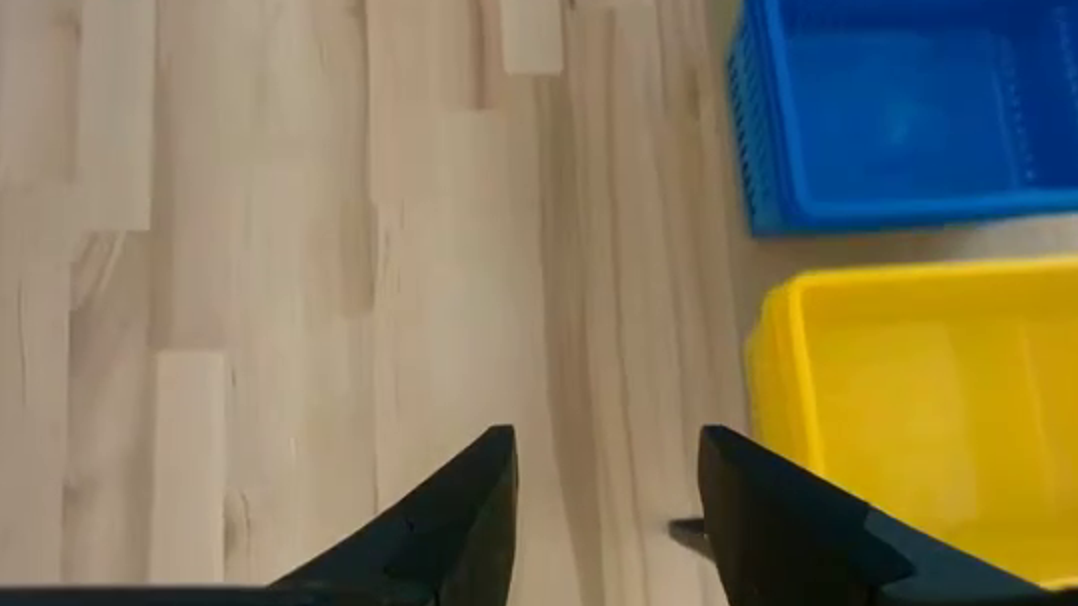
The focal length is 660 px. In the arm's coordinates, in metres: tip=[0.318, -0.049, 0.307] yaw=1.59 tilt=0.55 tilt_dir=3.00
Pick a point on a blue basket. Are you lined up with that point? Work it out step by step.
Blue basket: pixel (949, 95)
Spot straight below the gripper: (523, 458)
Error right in the picture ≈ 0.223 m
Error up in the picture ≈ 0.194 m
Picture right, in the arm's axes = (cos(yaw), sin(yaw)) = (cos(1.59), sin(1.59)) = (-0.019, 1.000)
Picture up, in the arm's axes = (-sin(yaw), cos(yaw)) = (-1.000, -0.019)
Move = error right × picture right + error up × picture up = 0.223 × (-0.019, 1.000) + 0.194 × (-1.000, -0.019) = (-0.198, 0.219) m
New position = tip + move = (0.318, -0.049) + (-0.198, 0.219) = (0.120, 0.170) m
Distance to move = √((-0.198)² + 0.219²) = 0.295 m
Lined up (within 0.02 m)? 0.295 ≥ 0.02, so no
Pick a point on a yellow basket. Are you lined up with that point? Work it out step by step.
Yellow basket: pixel (975, 387)
Spot straight below the gripper: (523, 458)
Error right in the picture ≈ 0.220 m
Error up in the picture ≈ 0.035 m
Picture right, in the arm's axes = (cos(yaw), sin(yaw)) = (cos(1.59), sin(1.59)) = (-0.019, 1.000)
Picture up, in the arm's axes = (-sin(yaw), cos(yaw)) = (-1.000, -0.019)
Move = error right × picture right + error up × picture up = 0.220 × (-0.019, 1.000) + 0.035 × (-1.000, -0.019) = (-0.039, 0.219) m
New position = tip + move = (0.318, -0.049) + (-0.039, 0.219) = (0.279, 0.170) m
Distance to move = √((-0.039)² + 0.219²) = 0.222 m
Lined up (within 0.02 m)? 0.222 ≥ 0.02, so no
